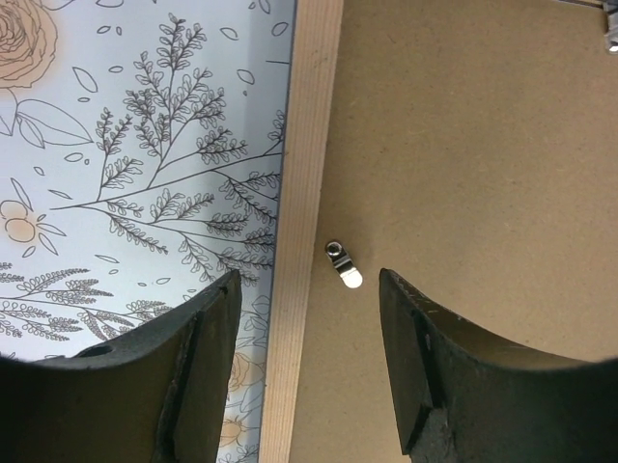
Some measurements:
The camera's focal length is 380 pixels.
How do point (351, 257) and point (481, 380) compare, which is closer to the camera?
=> Point (481, 380)
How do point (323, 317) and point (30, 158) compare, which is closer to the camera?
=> Point (30, 158)
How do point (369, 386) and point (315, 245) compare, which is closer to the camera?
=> Point (315, 245)
